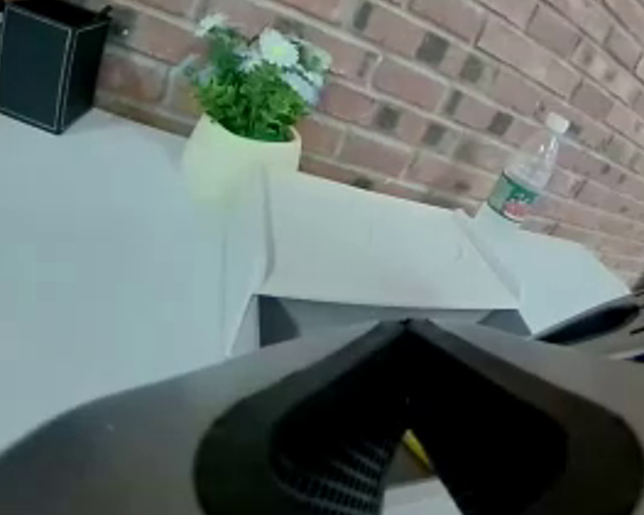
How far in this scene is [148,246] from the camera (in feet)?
1.030

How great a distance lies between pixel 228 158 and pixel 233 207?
4.8 centimetres

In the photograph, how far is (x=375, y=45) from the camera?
0.417 metres

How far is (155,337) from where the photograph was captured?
26.0 centimetres

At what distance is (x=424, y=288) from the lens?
0.946 ft

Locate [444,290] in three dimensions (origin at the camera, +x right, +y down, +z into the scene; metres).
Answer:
(0.096, 0.029, 0.294)

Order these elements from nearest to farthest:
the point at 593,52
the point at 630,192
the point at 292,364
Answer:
1. the point at 292,364
2. the point at 593,52
3. the point at 630,192

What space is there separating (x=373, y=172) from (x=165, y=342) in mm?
393

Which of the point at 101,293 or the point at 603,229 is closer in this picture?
the point at 101,293

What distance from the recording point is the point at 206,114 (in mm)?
357

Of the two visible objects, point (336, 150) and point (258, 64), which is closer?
point (258, 64)

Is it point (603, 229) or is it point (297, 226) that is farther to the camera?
point (603, 229)

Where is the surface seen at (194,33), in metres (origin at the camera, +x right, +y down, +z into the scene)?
(-0.163, -0.252, 0.381)

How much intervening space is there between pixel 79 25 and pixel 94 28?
1.20 inches

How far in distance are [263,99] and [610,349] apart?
334 millimetres

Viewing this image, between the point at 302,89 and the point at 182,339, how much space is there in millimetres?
233

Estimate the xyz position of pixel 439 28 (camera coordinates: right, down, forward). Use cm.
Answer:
(15.2, -30.1, 40.8)

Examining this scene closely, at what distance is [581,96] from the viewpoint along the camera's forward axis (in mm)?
512

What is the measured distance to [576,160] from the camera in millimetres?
611

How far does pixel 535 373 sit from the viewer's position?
2.76 inches

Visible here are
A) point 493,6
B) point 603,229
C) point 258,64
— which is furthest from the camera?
point 603,229

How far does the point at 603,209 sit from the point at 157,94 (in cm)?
94.3

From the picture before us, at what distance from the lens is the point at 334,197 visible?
13.31 inches
